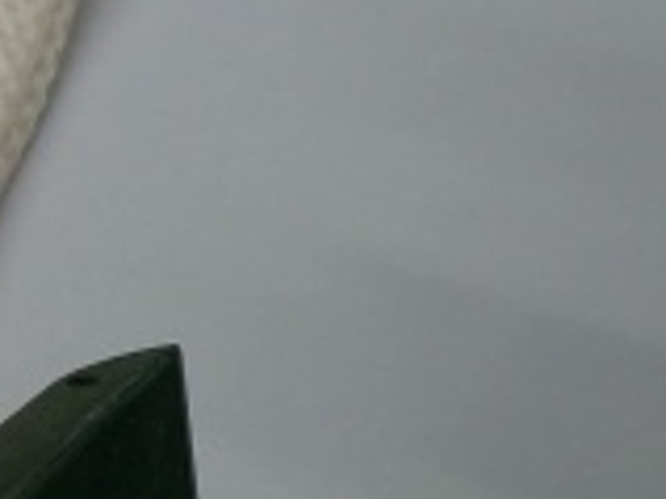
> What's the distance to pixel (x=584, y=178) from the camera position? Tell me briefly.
About 147 mm from the camera.
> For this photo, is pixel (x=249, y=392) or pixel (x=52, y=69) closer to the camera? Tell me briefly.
Pixel (x=249, y=392) sits closer.
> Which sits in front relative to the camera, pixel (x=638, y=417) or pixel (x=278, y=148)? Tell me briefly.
pixel (x=638, y=417)
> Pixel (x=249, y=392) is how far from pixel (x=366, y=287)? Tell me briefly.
It's about 24 mm.
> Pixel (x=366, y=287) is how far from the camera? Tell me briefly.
Approximately 147 mm.
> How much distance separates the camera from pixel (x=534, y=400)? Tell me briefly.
The depth is 134 mm.
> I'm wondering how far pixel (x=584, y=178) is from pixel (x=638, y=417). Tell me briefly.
Roughly 41 mm.
